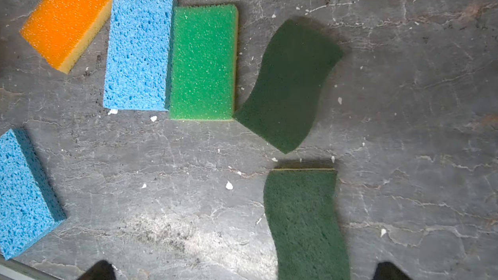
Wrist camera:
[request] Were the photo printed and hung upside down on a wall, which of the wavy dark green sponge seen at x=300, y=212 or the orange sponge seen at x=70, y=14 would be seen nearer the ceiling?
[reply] the wavy dark green sponge
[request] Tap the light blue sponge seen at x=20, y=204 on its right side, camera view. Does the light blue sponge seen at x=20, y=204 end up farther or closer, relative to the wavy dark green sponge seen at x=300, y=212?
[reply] farther
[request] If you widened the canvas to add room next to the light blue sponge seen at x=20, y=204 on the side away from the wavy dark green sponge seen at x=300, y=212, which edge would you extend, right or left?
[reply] left
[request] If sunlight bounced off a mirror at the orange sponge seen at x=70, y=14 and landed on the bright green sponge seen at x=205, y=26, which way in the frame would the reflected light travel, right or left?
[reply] right
